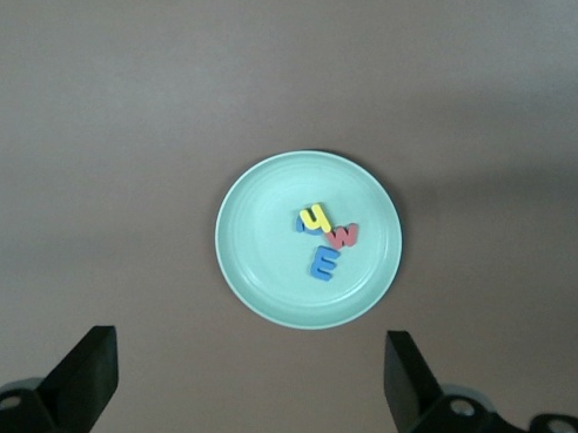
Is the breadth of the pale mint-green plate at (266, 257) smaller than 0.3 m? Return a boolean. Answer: True
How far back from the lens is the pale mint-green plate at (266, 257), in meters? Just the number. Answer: 0.519
